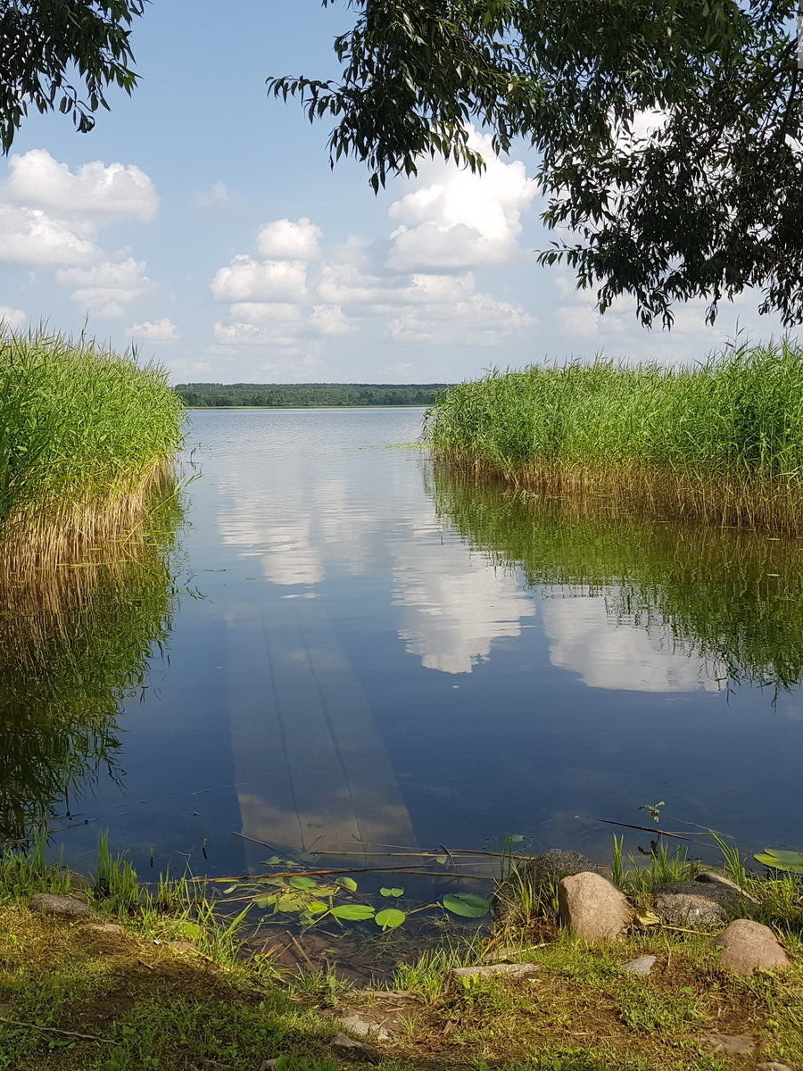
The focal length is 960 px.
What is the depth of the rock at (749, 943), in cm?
344.7
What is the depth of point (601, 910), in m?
3.81
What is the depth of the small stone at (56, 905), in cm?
381.8
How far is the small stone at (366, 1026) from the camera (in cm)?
310.2
